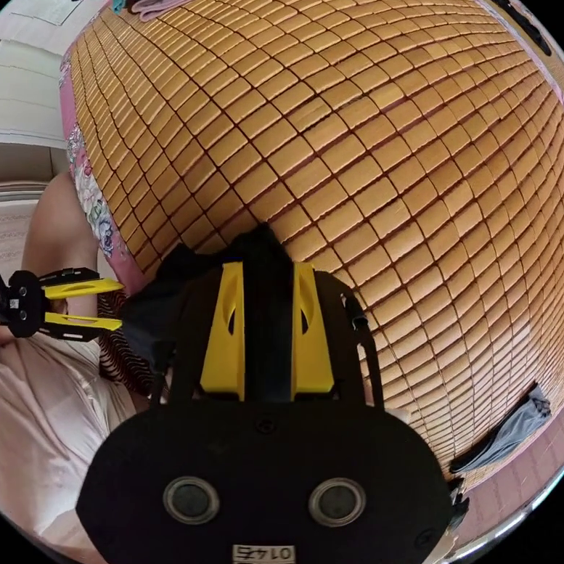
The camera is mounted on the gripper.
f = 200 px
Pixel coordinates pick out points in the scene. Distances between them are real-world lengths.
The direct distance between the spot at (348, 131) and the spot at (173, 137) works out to 21.1 cm.
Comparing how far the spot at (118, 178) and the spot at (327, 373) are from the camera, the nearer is the spot at (327, 373).
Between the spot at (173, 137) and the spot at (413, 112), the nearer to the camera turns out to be the spot at (413, 112).
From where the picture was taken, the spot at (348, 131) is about 16.7 cm away.
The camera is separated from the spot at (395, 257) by 19.5 cm.
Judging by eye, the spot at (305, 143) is 17.7 cm from the camera.
